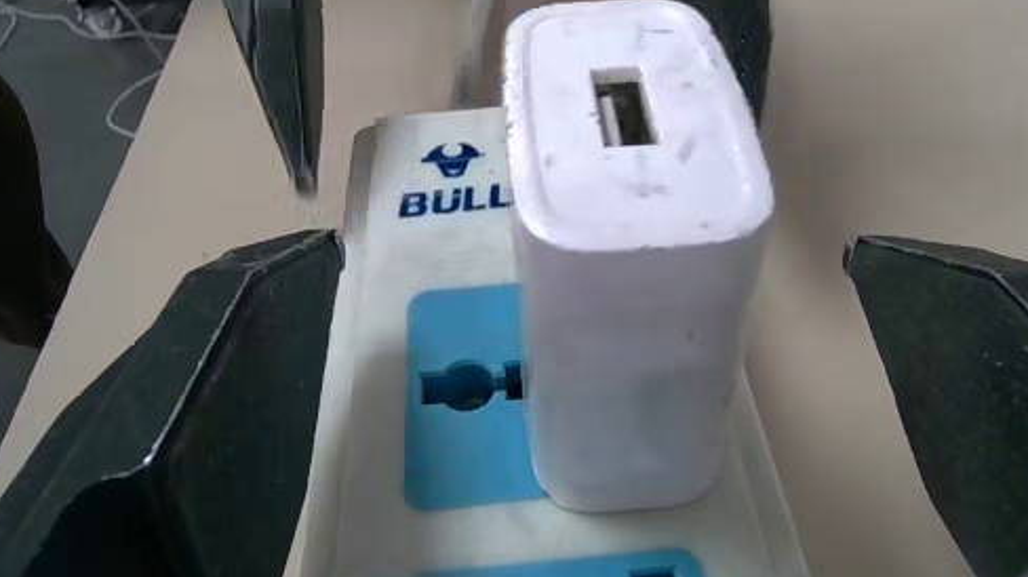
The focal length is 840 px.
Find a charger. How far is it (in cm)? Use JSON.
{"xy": [635, 243], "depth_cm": 7.2}
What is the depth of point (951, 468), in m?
0.082
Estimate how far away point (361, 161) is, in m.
0.143
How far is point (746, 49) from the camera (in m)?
0.133
